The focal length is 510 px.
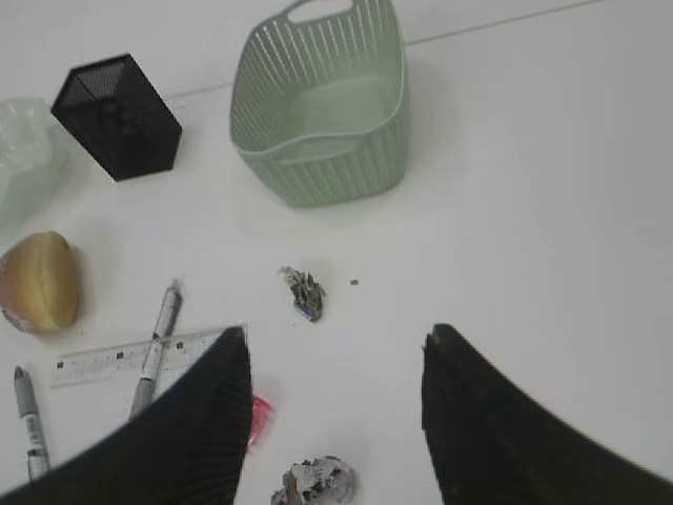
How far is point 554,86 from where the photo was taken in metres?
0.490

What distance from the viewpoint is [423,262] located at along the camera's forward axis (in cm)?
41.9

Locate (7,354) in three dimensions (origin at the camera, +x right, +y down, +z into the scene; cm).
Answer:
(-30.4, 11.1, 47.7)

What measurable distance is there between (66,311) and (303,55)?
340 mm

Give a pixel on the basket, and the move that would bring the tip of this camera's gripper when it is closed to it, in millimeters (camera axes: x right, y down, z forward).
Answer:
(337, 169), offset (-1, -77, 303)

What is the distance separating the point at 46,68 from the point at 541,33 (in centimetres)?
70.0

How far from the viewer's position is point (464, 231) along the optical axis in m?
0.425

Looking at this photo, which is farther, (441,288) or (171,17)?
(171,17)

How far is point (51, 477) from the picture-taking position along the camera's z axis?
6.3 centimetres

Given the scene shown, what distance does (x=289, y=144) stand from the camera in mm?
393

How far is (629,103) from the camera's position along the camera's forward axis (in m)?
0.454

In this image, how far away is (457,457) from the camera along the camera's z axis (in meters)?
0.092

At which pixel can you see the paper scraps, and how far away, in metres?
[303, 294], 0.413 metres

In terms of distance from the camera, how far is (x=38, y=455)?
15.75 inches

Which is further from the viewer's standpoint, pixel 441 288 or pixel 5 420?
pixel 5 420

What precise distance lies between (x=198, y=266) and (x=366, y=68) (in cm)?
27.5

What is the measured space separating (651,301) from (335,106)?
0.347m

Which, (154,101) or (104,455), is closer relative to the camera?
(104,455)

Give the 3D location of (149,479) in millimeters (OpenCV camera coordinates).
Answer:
(-23, 30, 63)
